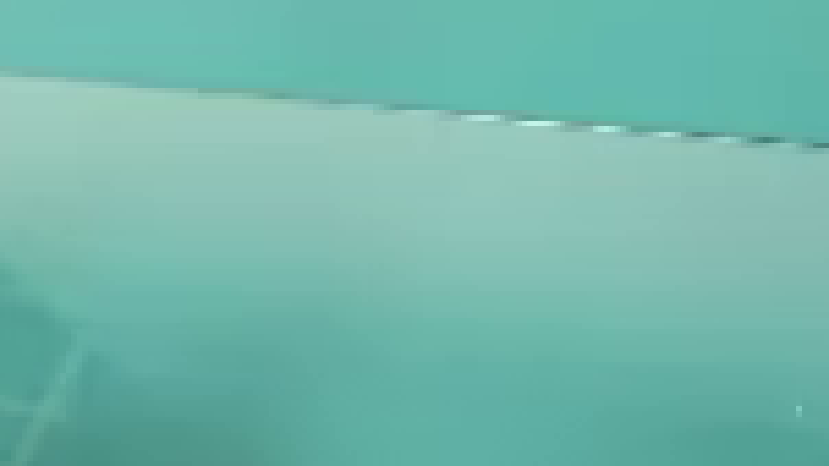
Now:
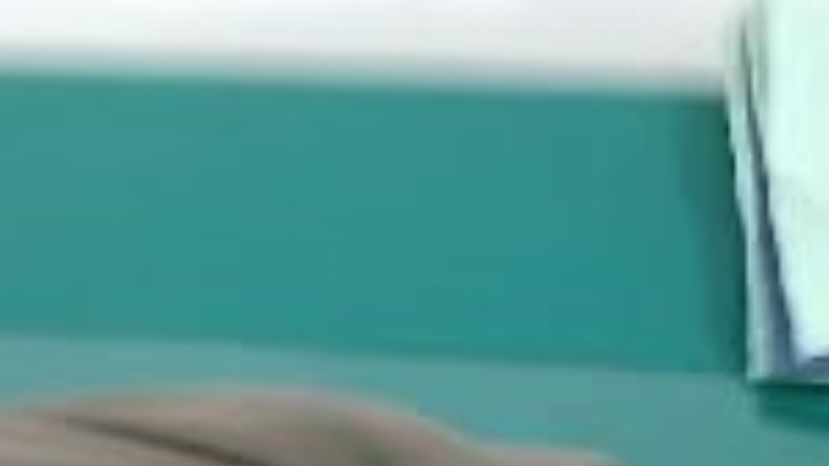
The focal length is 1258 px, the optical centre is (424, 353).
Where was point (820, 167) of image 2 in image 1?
out of view
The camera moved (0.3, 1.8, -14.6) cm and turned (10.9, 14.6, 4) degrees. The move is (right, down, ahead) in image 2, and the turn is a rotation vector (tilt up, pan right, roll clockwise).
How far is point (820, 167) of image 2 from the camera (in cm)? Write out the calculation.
In image 1: out of view, so can't triangulate
Depth ≈ 79.4 cm
